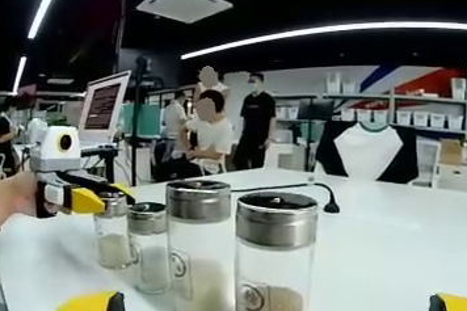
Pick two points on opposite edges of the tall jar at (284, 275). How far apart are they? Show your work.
Physical span ≈ 4.8 cm
Edge pixels: (236, 274), (311, 276)
Span in the image = sqrt((311 - 236)^2 + (276 - 274)^2) = 75 px
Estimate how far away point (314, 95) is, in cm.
525.1
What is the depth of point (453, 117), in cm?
398.4
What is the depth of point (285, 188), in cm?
86.8
